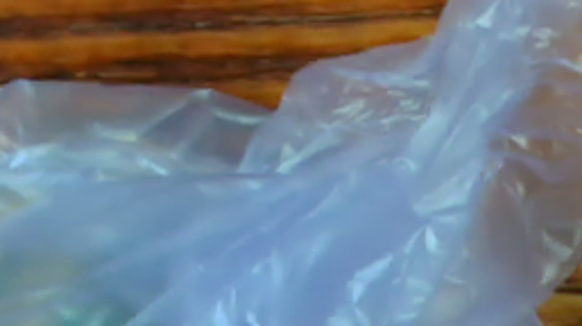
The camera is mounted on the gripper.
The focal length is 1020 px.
**Give the depth of pixel (336, 297) relative to the camera.
(1) 42 cm
(2) 26 cm**
2

**Now find how far pixel (415, 218) is from pixel (463, 272).
(1) 3 cm
(2) 2 cm**
2

**Could you tell me how far apart pixel (472, 57) and pixel (429, 21) really are?
(1) 17 cm
(2) 29 cm
(3) 6 cm
(4) 10 cm**
1

**Give the depth of pixel (415, 218) relative to the camera.
(1) 25 cm
(2) 45 cm**
1

**50 cm: is pixel (565, 3) farther than that from the camera?
(1) No
(2) Yes**
1

**I'd like the distance from the camera to pixel (429, 21).
(1) 82 cm
(2) 161 cm
(3) 21 cm
(4) 42 cm**
4

**In this picture, how far from the camera is pixel (472, 57)?
(1) 12 cm
(2) 54 cm
(3) 25 cm**
3

